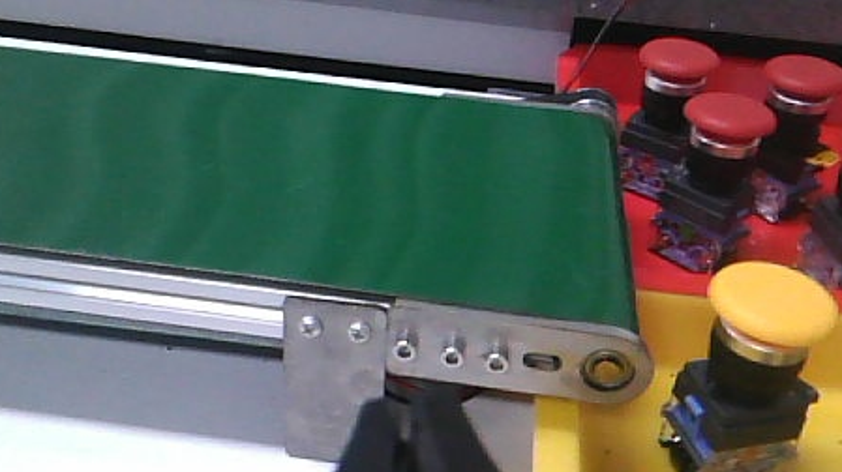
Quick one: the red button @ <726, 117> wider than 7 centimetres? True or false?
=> false
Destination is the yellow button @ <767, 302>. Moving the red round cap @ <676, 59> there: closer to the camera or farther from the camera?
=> closer
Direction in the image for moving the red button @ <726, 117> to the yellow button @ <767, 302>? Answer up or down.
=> down
